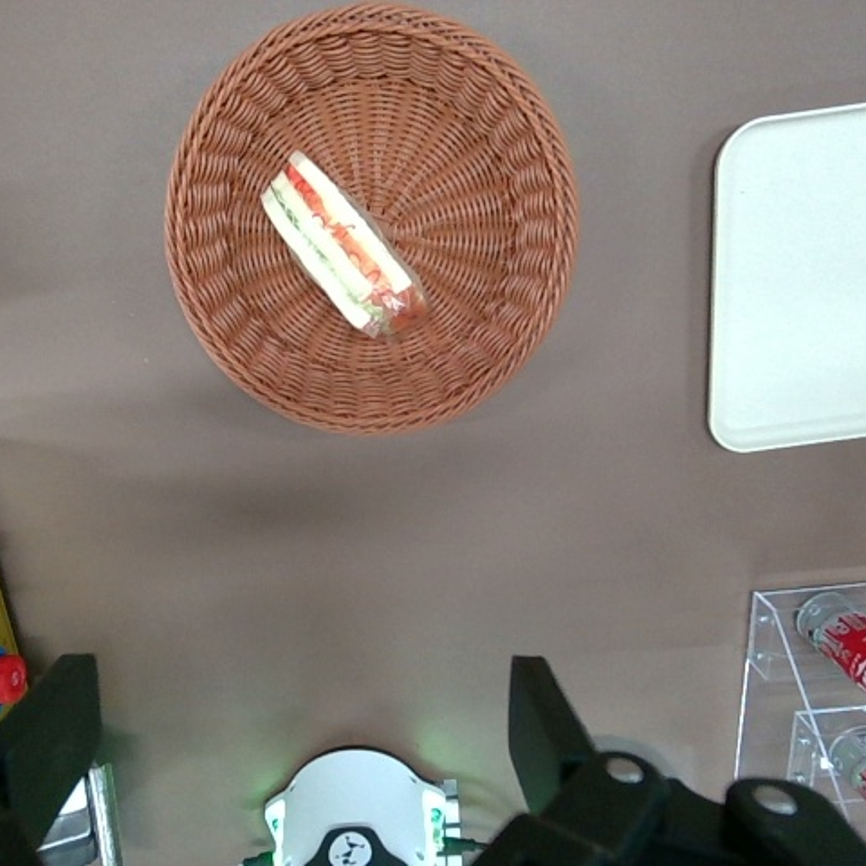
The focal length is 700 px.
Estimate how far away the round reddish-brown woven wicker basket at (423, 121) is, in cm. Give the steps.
Real size ≈ 28.7 cm
Edge pixels: (166, 218), (576, 218)
Size in the image = 576 - 166 = 410 px
Depth = focal length × real size / size in the image = 700 × 28.7 / 410 = 49.0 cm
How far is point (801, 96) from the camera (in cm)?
51.6
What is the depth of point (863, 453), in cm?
61.0
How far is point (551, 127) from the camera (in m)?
0.47
